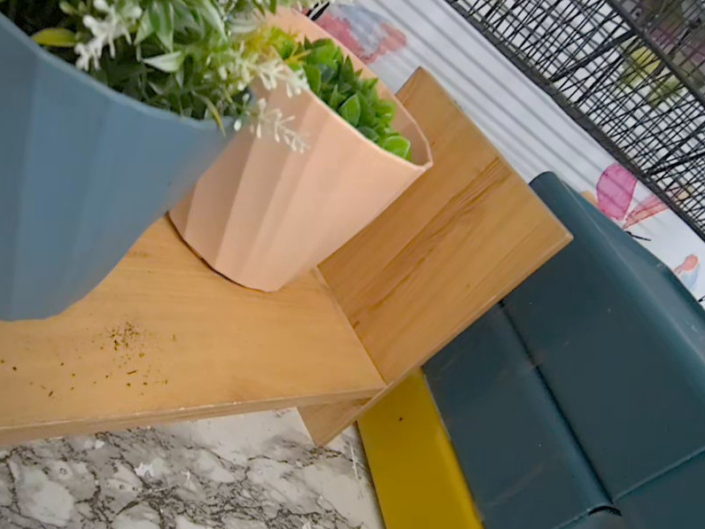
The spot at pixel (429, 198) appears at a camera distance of 0.408 meters.
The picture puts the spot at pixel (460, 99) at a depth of 0.588 meters.
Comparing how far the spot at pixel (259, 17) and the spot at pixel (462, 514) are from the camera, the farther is the spot at pixel (462, 514).
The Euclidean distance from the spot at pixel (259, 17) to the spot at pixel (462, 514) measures 0.307 meters.
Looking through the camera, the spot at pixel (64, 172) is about 0.172 meters away.
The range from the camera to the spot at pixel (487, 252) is 0.387 meters.
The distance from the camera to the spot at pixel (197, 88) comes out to 0.191 meters.
